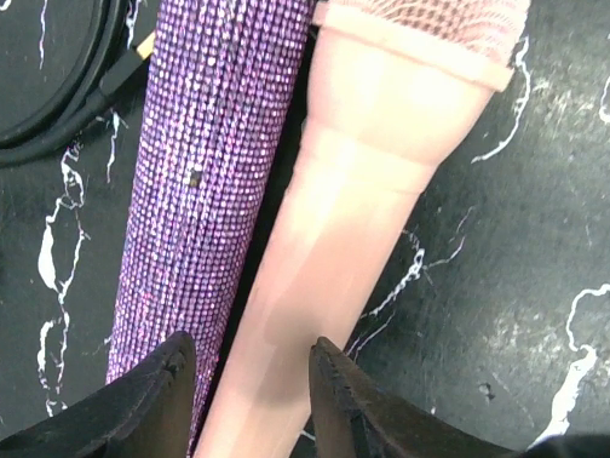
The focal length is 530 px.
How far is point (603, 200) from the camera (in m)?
0.14
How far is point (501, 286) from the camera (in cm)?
16.1
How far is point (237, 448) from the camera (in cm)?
17.5
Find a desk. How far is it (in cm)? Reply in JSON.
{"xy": [602, 230], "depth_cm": 14.8}
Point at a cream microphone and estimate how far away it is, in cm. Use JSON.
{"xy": [360, 218], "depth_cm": 13.6}
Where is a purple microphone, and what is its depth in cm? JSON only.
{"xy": [207, 146], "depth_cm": 13.9}
